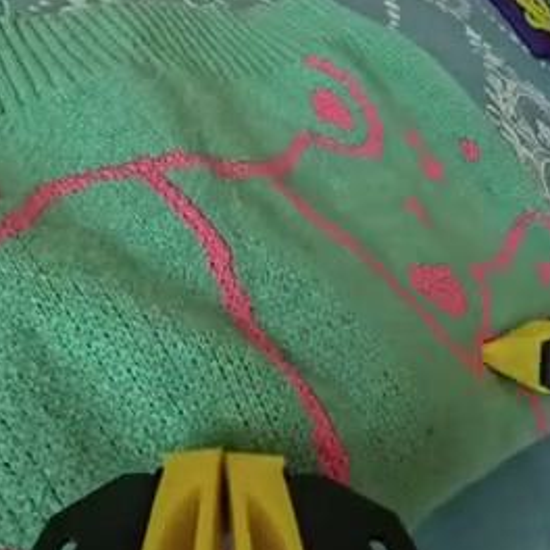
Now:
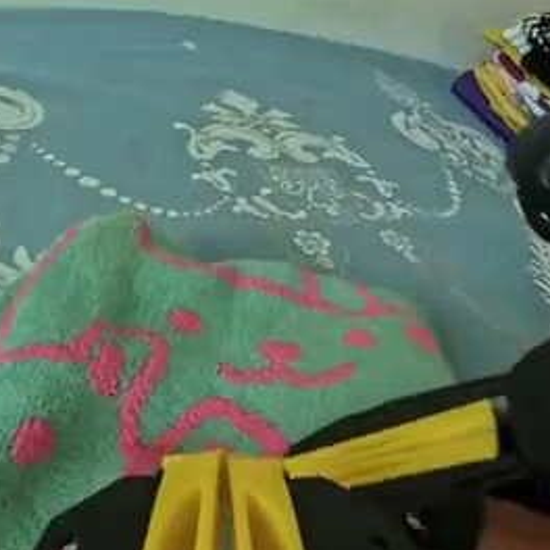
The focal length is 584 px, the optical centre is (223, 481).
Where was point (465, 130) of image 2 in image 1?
out of view
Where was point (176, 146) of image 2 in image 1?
out of view
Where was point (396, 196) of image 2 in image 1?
[312, 1]
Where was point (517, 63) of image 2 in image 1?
out of view
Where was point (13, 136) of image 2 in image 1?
out of view
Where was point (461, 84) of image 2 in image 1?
out of view
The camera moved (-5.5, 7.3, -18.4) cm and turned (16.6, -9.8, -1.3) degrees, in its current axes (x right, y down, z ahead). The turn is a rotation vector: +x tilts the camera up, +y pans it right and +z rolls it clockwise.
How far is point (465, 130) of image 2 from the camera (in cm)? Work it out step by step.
In image 1: out of view, so can't triangulate
Depth ≈ 97.4 cm
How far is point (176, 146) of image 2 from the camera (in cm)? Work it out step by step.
In image 1: out of view, so can't triangulate
Depth ≈ 65.1 cm
